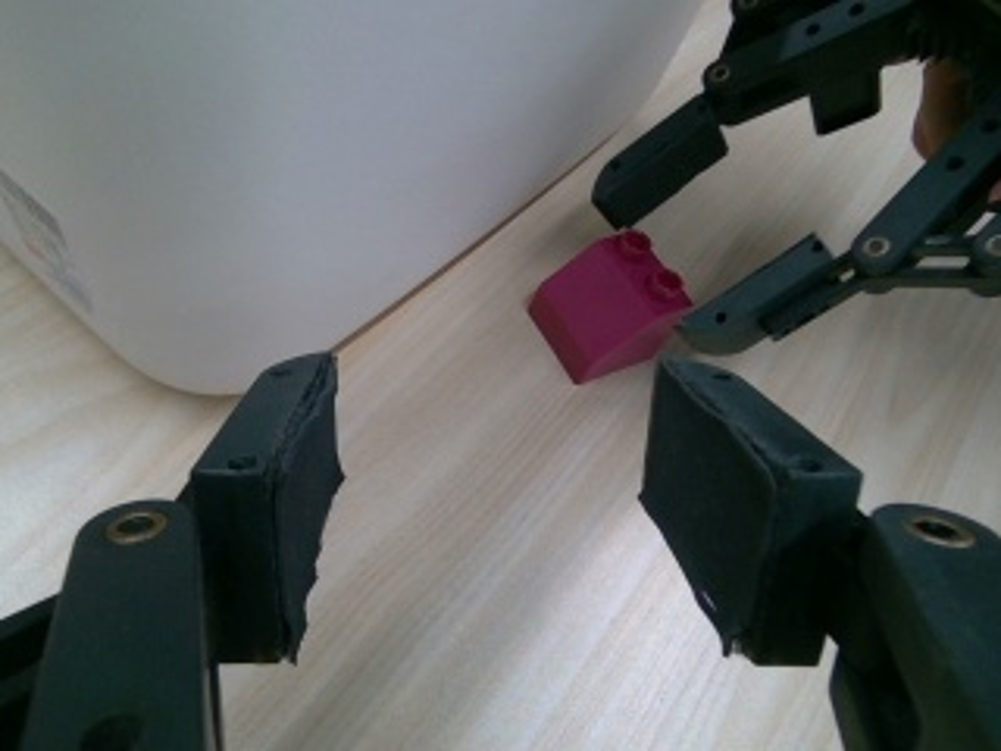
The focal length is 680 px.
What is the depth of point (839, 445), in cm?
21.9
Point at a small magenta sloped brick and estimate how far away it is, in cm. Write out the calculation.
Pixel: (611, 305)
Edges: (554, 346), (668, 270)
Span in the image = √((668 - 554)² + (346 - 270)²) = 137 px
Real span ≈ 4.1 cm
Distance = focal length × real span / span in the image = 680 × 4.1 / 137 = 20.4 cm
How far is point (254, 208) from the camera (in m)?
0.129
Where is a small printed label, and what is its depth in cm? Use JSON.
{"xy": [39, 226], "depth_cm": 14.4}
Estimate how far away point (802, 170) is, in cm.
29.9
